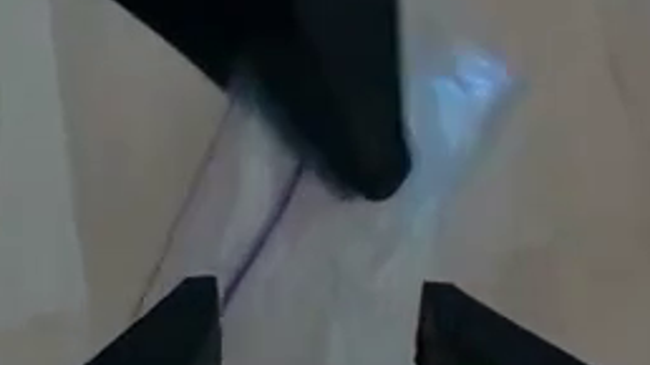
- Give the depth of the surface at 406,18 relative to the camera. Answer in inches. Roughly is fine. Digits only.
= 13
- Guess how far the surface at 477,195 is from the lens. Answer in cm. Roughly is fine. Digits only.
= 32
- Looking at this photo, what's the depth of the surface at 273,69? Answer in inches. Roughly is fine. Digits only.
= 5
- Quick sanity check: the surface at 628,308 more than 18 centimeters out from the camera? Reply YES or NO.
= YES
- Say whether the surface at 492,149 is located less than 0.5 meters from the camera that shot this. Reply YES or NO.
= YES
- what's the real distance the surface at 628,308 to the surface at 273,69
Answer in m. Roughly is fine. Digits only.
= 0.23
